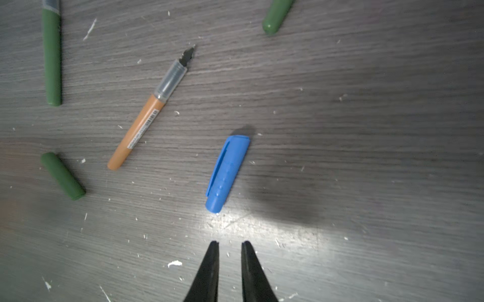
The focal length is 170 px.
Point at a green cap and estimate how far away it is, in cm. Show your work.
Location: (51, 161)
Edges: (44, 153), (80, 197)
Size in pixels = √((80 - 44)² + (197 - 153)²) = 57 px
Physical size ≈ 6.0 cm
Depth = focal length · physical size / size in pixels = 170 · 6.0 / 57 = 17.9 cm
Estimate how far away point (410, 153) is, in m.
0.097
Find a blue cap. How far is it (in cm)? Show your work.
Location: (231, 157)
Edges: (208, 210), (240, 135)
Size in pixels = √((240 - 208)² + (210 - 135)²) = 82 px
Physical size ≈ 5.7 cm
Depth = focal length · physical size / size in pixels = 170 · 5.7 / 82 = 11.8 cm
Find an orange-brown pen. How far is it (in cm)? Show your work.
Location: (157, 101)
Edges: (110, 168), (194, 46)
Size in pixels = √((194 - 110)² + (168 - 46)²) = 148 px
Physical size ≈ 12.3 cm
Depth = focal length · physical size / size in pixels = 170 · 12.3 / 148 = 14.1 cm
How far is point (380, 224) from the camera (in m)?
0.106
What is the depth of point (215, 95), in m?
0.127
